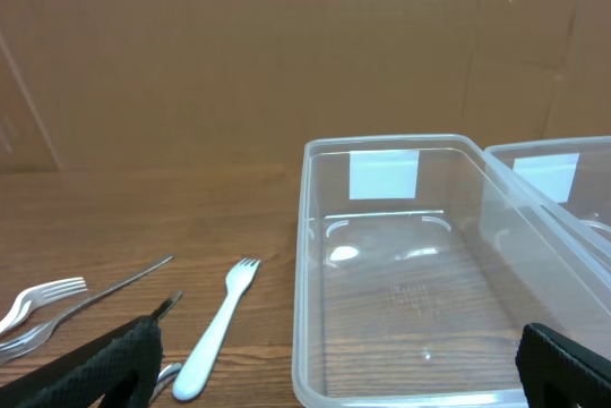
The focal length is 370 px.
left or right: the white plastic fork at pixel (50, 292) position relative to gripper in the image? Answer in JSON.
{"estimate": "left"}
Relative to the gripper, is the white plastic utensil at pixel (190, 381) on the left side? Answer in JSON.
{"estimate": true}
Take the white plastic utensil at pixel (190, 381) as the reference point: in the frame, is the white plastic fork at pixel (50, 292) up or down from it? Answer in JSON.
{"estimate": "up"}
